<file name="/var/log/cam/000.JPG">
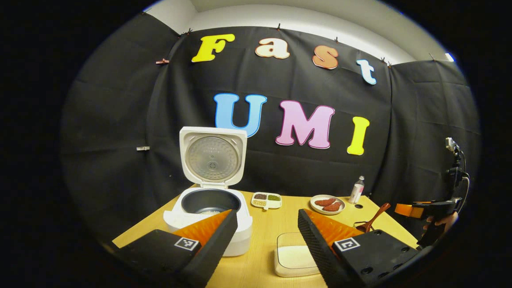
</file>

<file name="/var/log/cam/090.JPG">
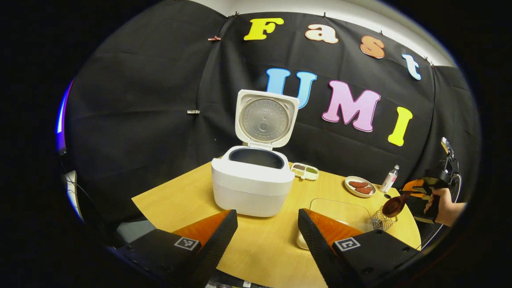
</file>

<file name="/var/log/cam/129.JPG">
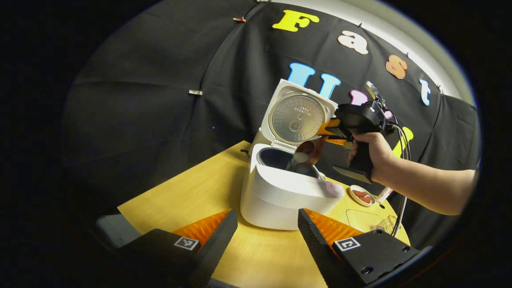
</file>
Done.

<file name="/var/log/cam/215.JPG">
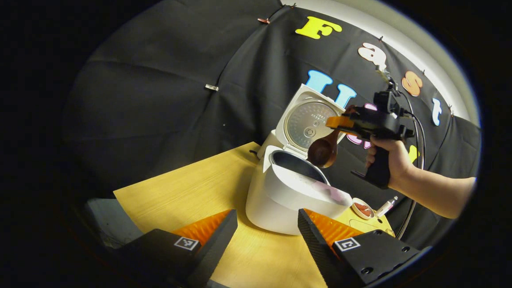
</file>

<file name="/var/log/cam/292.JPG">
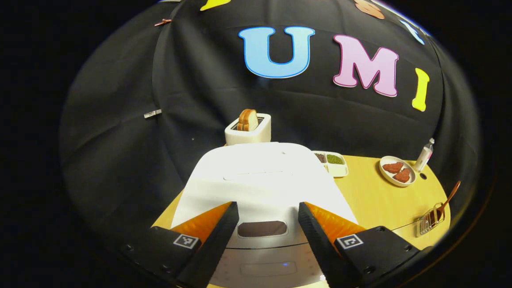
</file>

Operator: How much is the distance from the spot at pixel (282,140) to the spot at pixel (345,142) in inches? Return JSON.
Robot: {"answer_in": 12.6}
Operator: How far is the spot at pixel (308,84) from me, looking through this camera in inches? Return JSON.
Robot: {"answer_in": 20.3}
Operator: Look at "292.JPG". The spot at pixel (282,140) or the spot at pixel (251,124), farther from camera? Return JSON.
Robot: {"answer": "spot at pixel (282,140)"}
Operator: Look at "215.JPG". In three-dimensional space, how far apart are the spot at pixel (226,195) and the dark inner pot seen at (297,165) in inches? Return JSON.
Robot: {"answer_in": 10.7}
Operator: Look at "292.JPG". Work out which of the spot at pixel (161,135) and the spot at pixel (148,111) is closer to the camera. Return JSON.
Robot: {"answer": "spot at pixel (148,111)"}
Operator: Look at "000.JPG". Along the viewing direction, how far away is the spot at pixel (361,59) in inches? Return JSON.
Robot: {"answer_in": 27.0}
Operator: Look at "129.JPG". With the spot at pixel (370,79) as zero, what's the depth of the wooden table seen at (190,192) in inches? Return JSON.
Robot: {"answer_in": -9.5}
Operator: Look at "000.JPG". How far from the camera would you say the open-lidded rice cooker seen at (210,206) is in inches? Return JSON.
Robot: {"answer_in": 20.1}
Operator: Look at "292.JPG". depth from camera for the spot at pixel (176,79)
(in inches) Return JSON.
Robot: {"answer_in": 23.1}
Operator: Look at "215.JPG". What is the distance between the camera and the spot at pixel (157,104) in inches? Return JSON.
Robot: {"answer_in": 22.0}
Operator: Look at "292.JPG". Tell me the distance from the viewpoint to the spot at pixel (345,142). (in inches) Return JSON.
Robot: {"answer_in": 23.2}
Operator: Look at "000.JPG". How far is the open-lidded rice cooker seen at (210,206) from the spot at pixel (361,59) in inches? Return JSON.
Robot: {"answer_in": 58.9}
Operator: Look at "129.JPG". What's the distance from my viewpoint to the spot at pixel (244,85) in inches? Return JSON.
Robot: {"answer_in": 32.4}
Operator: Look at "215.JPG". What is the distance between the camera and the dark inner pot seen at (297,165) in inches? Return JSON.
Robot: {"answer_in": 19.2}
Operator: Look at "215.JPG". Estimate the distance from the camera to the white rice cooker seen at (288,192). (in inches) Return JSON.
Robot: {"answer_in": 9.2}
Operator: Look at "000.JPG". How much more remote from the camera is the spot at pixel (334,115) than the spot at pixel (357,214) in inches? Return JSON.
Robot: {"answer_in": 9.8}
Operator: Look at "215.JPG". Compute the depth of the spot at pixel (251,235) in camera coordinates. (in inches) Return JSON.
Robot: {"answer_in": 10.8}
